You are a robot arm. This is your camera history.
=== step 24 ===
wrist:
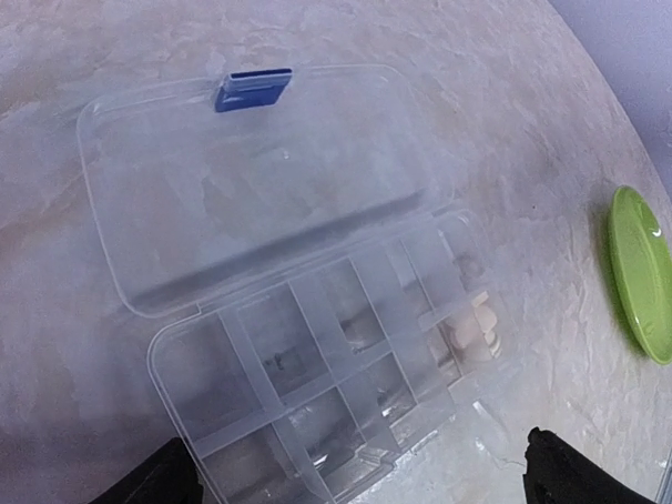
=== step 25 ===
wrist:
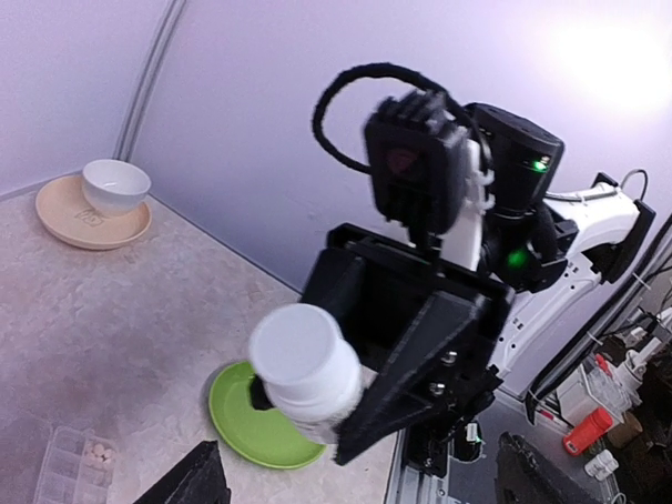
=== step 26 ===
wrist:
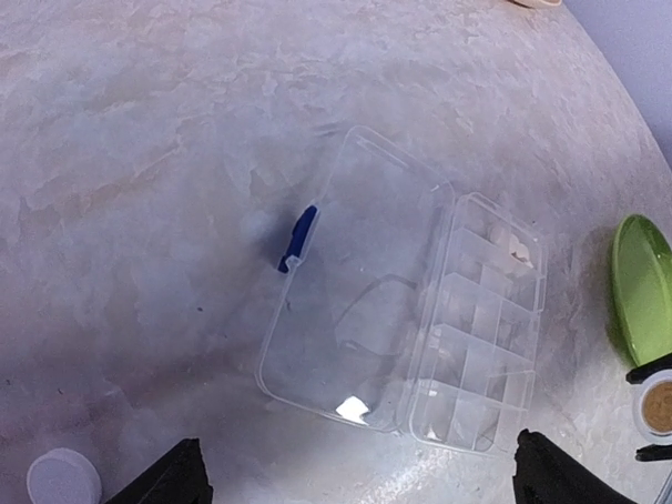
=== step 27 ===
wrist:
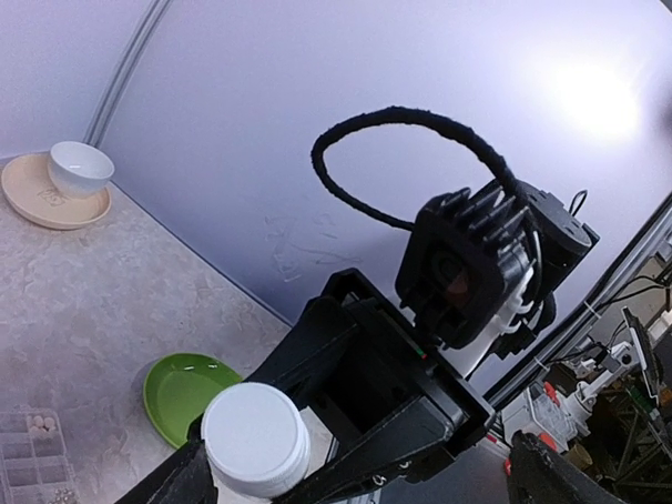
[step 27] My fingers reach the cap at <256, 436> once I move 3 cm to the left, 1 cm up and 0 cm forward.
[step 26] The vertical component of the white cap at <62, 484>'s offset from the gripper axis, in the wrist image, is 3 cm down.
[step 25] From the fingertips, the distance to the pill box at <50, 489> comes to 33 cm.
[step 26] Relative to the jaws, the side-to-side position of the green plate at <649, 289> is 26 cm to the right.
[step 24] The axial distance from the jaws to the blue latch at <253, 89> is 8 cm.
